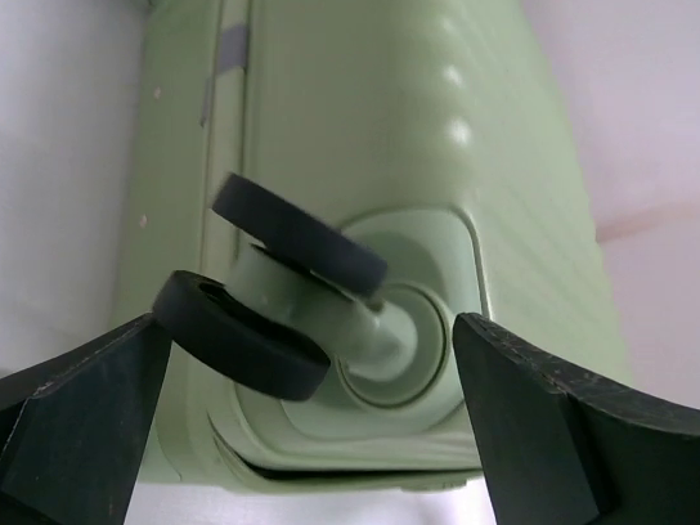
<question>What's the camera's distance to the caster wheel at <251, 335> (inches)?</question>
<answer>4.7 in.</answer>
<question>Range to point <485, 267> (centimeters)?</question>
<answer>18.6 cm.</answer>
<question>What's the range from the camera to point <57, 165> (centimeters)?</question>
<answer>30.2 cm.</answer>
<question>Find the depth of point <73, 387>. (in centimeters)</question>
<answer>9.3 cm.</answer>
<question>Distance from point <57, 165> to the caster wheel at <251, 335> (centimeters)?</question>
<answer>25.3 cm.</answer>
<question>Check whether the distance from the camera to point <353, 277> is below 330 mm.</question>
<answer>Yep.</answer>
